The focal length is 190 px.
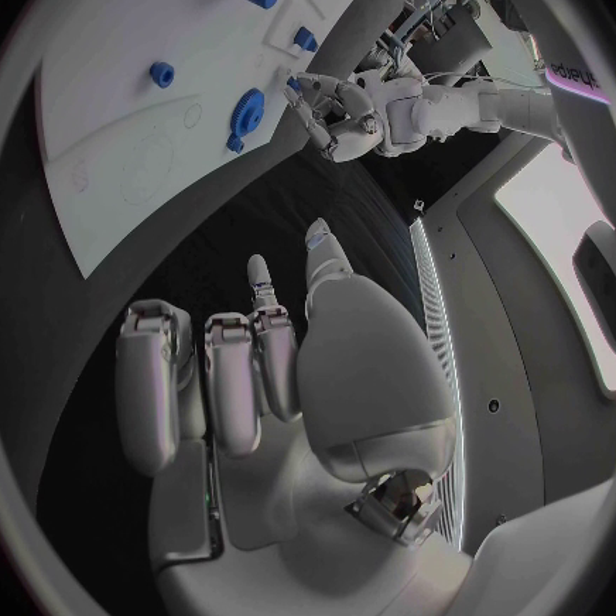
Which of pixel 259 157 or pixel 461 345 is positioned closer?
pixel 259 157

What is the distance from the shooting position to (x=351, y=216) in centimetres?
135.9

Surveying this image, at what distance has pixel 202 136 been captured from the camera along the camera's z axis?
0.170m

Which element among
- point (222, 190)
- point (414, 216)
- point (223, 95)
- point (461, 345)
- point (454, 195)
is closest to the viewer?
point (223, 95)

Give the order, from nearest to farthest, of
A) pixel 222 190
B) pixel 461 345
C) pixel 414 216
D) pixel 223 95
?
1. pixel 223 95
2. pixel 222 190
3. pixel 461 345
4. pixel 414 216

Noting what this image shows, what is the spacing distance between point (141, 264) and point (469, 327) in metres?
2.330

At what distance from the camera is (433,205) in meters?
2.504

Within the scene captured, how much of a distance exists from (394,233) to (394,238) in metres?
0.078

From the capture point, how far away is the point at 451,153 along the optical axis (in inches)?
73.90

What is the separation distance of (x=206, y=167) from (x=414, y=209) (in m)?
3.255

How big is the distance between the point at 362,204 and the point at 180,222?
1.677 meters

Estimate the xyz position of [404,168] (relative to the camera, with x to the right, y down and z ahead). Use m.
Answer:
(1.363, -1.552, 2.191)

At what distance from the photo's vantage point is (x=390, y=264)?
5.462 ft

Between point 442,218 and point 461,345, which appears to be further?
point 442,218

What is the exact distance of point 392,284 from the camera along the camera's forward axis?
1561 mm

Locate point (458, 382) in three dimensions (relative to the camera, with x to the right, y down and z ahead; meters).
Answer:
(1.452, 0.596, 1.466)

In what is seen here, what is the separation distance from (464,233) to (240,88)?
9.033 ft

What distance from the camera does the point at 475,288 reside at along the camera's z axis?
1.593 meters

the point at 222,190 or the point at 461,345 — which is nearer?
the point at 222,190

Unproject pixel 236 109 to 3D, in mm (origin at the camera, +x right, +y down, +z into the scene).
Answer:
(-93, -203, 182)

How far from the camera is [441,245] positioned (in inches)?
85.71

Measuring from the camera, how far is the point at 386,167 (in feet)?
7.263

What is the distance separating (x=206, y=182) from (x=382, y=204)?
2.341 meters
